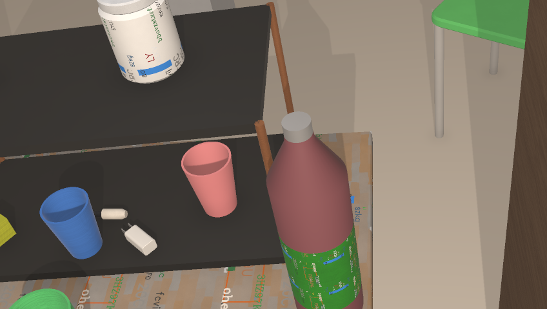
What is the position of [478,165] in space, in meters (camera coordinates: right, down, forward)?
(0.633, 0.035, 2.132)

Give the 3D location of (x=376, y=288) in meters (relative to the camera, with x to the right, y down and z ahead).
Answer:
(0.278, 0.362, 1.866)

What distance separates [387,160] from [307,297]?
4.693 ft

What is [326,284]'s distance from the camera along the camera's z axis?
0.801 metres

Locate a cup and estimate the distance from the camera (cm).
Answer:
(214,185), 96.4 cm

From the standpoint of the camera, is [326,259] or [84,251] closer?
[326,259]

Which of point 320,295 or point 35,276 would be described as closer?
point 320,295

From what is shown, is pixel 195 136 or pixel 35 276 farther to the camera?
pixel 35 276

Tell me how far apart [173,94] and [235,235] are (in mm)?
246

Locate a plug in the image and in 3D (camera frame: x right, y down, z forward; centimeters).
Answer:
(111,214), at (-24.5, 9.0, 104.1)

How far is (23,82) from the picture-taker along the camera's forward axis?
92.5cm

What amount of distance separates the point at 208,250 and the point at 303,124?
0.358 meters

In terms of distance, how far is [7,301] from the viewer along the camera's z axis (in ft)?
3.239

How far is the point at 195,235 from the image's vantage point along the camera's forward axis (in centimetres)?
100.1

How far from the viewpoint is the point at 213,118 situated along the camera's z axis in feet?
2.631

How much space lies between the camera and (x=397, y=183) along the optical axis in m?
2.133

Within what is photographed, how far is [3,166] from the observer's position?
119.0 cm

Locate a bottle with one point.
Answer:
(315, 219)

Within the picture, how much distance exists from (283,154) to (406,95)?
179.7 cm

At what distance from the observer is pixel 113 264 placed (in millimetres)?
986
